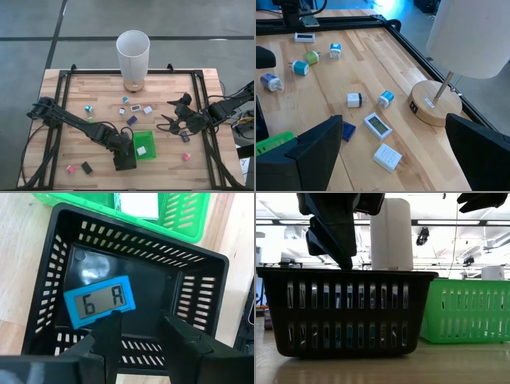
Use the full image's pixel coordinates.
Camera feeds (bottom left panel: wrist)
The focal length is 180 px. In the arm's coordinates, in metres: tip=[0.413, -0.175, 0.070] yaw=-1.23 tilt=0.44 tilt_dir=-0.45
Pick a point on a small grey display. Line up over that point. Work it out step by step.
Small grey display: pixel (99, 301)
Where the gripper would land: (113, 302)
Gap right in the picture ≈ -0.013 m
Gap up in the picture ≈ 0.000 m
Picture right, in the arm's axes = (cos(yaw), sin(yaw)) = (cos(-1.23), sin(-1.23)) = (0.334, -0.942)
Picture up, in the arm's axes = (-sin(yaw), cos(yaw)) = (0.942, 0.334)
Move = gap right · picture right + gap up · picture up = -0.013 · (0.334, -0.942) + 0.000 · (0.942, 0.334) = (-0.004, 0.012) m
Goal = tip + move = (0.413, -0.175) + (-0.004, 0.012) = (0.409, -0.163) m
Length of the move = √((-0.004)² + 0.012²) = 0.013 m
Lined up before the move (within 0.02 m)? 0.013 < 0.02, so yes
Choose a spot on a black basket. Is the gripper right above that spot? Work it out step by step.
Black basket: pixel (193, 295)
Where the gripper would land: (113, 302)
Gap right in the picture ≈ 0.085 m
Gap up in the picture ≈ 0.005 m
Picture right, in the arm's axes = (cos(yaw), sin(yaw)) = (cos(-1.23), sin(-1.23)) = (0.334, -0.942)
Picture up, in the arm's axes = (-sin(yaw), cos(yaw)) = (0.942, 0.334)
Move = gap right · picture right + gap up · picture up = 0.085 · (0.334, -0.942) + 0.005 · (0.942, 0.334) = (0.033, -0.078) m
Goal = tip + move = (0.413, -0.175) + (0.033, -0.078) = (0.446, -0.253) m
Length of the move = √(0.033² + (-0.078)²) = 0.085 m
Lined up (within 0.02 m)? 0.085 ≥ 0.02, so no
